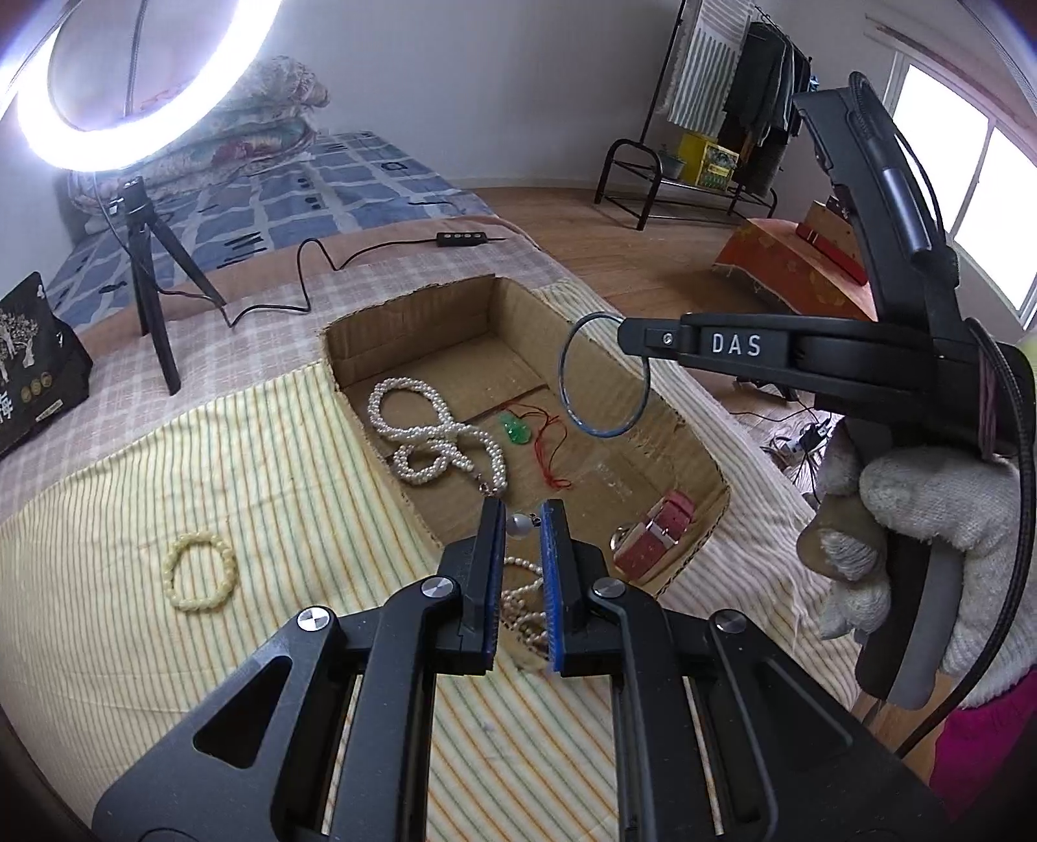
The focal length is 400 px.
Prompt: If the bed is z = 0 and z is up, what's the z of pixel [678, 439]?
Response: Its height is 48 mm.

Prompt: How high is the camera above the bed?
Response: It's 237 mm up.

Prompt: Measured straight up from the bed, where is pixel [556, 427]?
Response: Its height is 0 mm.

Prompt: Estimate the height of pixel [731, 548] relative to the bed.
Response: It's 0 mm up.

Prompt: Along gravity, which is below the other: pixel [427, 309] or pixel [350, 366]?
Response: Pixel [350, 366] is lower.

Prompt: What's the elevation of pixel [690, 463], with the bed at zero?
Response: Its height is 44 mm.

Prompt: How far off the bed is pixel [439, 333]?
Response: It's 23 mm up.

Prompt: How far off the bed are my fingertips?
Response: The tips are 118 mm up.

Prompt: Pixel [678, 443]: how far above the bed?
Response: Its height is 46 mm.

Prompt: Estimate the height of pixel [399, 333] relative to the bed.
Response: It's 34 mm up.

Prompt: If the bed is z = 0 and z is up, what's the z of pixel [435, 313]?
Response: It's 41 mm up.

